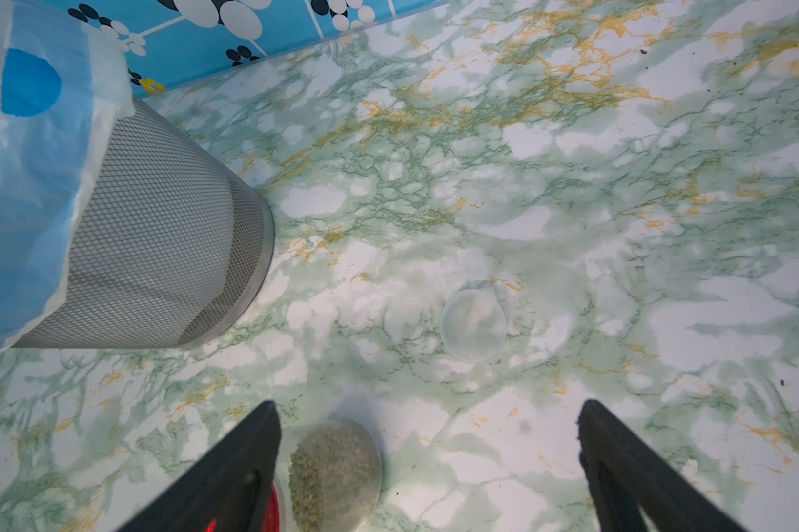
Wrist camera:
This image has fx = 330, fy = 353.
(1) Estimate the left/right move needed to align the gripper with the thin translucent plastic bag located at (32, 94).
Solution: left: 16.9 centimeters
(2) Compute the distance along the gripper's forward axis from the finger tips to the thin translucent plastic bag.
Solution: 8.7 centimeters
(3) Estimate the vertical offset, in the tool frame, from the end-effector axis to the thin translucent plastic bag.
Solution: up: 7.5 centimeters
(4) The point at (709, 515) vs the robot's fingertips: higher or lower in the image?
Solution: lower
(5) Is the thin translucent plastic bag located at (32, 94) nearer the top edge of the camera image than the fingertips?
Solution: yes
